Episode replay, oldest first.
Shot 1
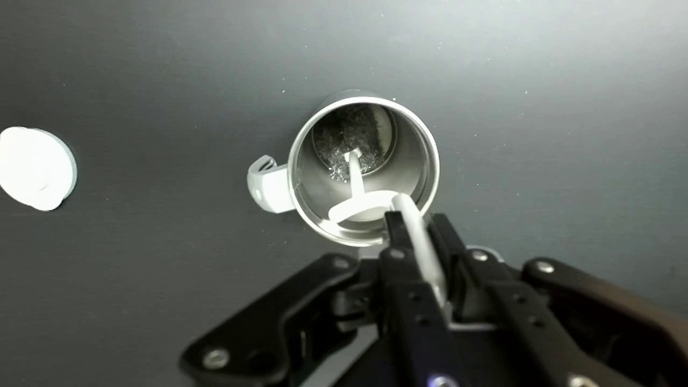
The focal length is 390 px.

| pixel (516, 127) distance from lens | 44.4 centimeters |
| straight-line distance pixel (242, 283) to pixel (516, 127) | 37.3 centimeters |
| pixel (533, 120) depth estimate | 44.2 centimeters |
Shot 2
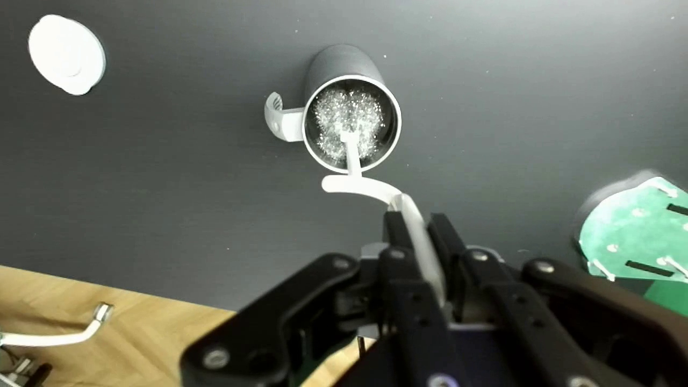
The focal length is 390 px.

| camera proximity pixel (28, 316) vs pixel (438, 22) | pixel (438, 22) |
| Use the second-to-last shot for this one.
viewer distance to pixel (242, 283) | 49.2 centimeters |
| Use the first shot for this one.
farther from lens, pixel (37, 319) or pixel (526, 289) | pixel (37, 319) |
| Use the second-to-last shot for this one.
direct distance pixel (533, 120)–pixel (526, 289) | 39.3 centimeters |
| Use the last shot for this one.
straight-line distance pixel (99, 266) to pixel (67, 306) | 117.2 centimeters |
